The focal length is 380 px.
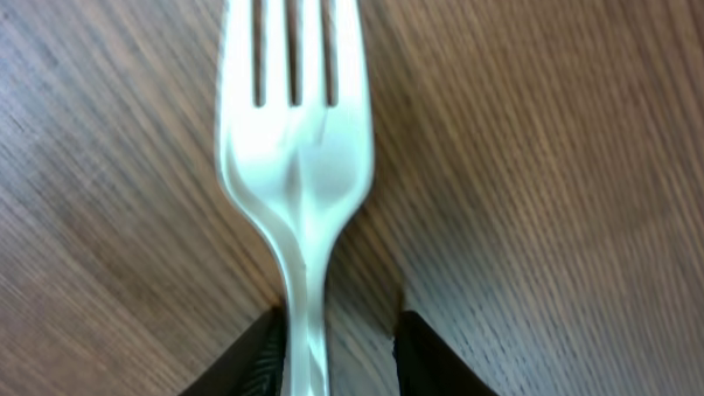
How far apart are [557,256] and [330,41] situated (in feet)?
0.27

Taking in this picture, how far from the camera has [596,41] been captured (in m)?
0.09

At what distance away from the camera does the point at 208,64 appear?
0.261 feet

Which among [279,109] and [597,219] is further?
[597,219]

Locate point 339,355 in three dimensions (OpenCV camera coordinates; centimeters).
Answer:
(-0.4, 4.4, 10.6)

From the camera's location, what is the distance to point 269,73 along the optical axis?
2.81 inches

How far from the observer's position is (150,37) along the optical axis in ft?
0.25

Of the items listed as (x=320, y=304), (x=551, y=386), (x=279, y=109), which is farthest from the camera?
(x=551, y=386)

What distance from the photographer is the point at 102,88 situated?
0.258ft

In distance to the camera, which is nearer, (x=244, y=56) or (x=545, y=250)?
(x=244, y=56)

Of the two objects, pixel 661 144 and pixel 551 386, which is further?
pixel 551 386

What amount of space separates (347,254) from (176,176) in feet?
0.15

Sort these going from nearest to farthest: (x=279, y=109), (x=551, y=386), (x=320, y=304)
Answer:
(x=279, y=109)
(x=320, y=304)
(x=551, y=386)

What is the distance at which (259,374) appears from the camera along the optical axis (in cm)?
7.1

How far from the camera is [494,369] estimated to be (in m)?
0.11

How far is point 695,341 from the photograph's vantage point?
11.8 cm

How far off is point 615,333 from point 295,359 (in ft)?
0.31

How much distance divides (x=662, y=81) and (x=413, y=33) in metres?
0.06

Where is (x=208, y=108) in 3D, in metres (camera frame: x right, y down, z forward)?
(-0.032, -0.020, 0.082)

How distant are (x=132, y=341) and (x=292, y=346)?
4.3 cm

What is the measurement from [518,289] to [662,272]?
4.2 centimetres

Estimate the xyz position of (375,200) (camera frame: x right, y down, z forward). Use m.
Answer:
(0.006, 0.001, 0.093)

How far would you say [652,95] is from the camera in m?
0.09
